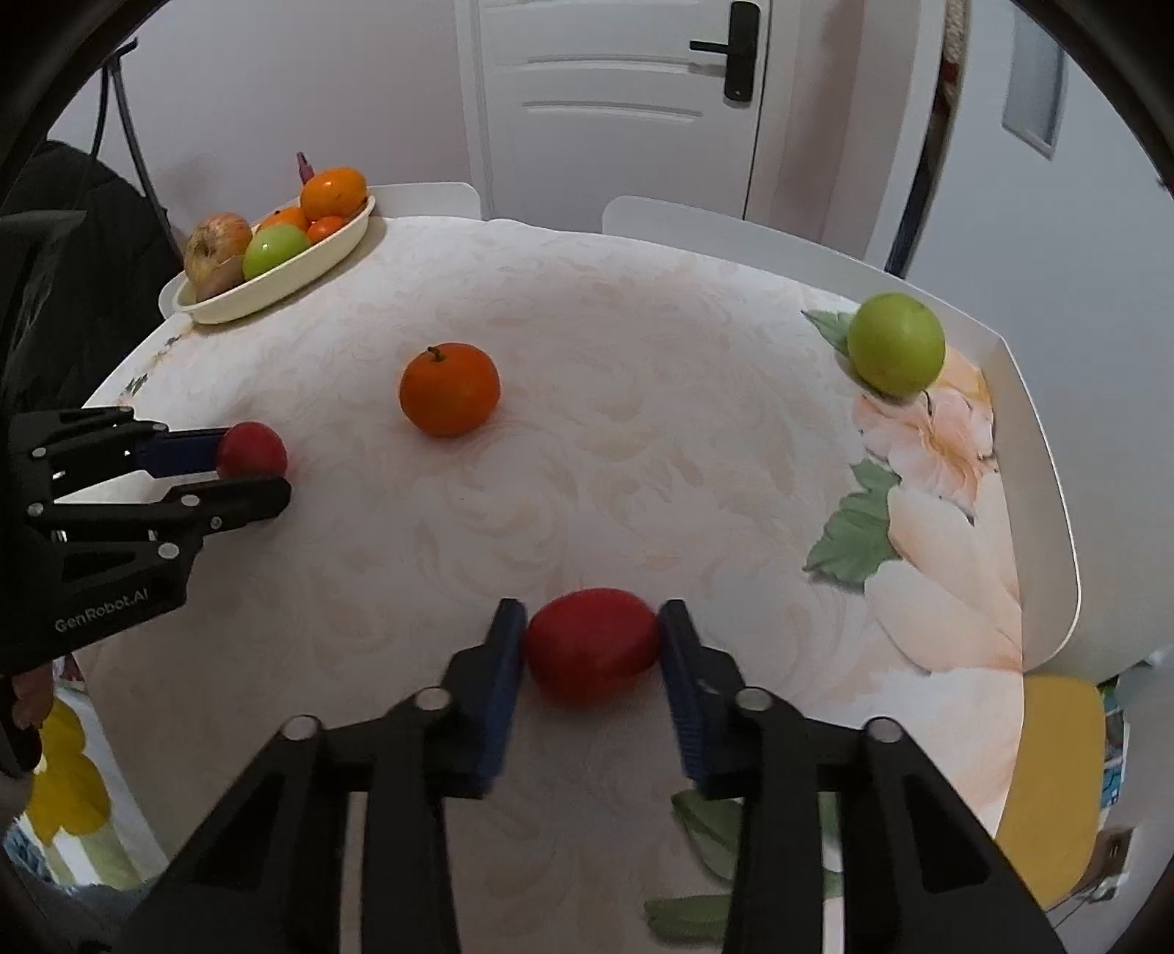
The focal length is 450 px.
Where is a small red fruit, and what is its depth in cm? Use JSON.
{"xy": [588, 643], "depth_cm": 10.1}
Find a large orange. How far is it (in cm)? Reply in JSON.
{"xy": [450, 389], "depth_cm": 14.8}
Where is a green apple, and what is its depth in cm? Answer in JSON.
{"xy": [894, 336], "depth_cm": 15.7}
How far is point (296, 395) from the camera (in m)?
0.184
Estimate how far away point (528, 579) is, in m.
0.132
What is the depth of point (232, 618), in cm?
11.9
